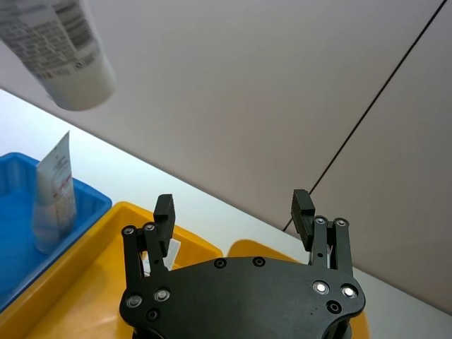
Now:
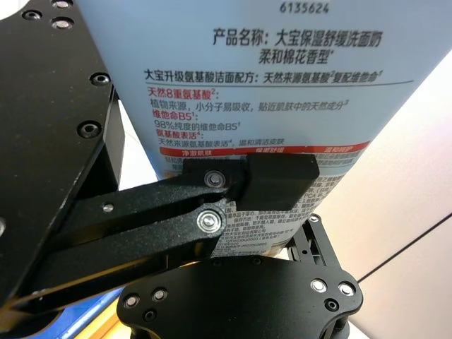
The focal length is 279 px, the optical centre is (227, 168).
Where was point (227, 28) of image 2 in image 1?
out of view
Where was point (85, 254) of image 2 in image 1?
out of view
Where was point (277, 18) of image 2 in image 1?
out of view
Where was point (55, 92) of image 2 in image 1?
out of view
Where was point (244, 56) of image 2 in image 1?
out of view
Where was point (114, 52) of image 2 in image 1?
out of view
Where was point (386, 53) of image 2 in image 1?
out of view
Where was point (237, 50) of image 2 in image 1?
out of view
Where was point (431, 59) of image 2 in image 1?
out of view
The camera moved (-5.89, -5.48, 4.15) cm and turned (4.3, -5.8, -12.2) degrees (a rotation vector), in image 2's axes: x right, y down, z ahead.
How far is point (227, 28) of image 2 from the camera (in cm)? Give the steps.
Match in image 1: out of view, so can't triangulate
Depth ≈ 5.3 cm
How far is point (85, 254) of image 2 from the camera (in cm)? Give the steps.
Match in image 1: out of view, so can't triangulate
Depth ≈ 6.1 cm
